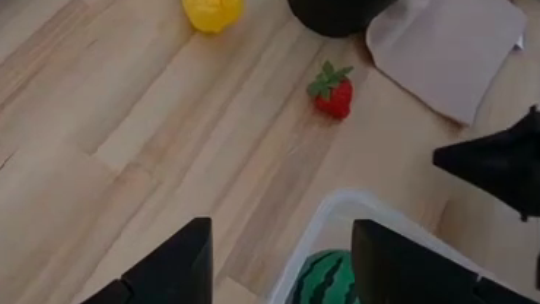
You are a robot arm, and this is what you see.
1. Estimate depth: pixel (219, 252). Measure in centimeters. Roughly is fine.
approx. 32 cm
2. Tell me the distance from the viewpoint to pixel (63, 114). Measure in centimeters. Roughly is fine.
approx. 32 cm
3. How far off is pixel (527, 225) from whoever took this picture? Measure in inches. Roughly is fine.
approx. 17 in
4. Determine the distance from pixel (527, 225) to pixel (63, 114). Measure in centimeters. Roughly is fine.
approx. 40 cm
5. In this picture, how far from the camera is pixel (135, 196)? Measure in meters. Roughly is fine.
approx. 0.31 m
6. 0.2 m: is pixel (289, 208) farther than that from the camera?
yep
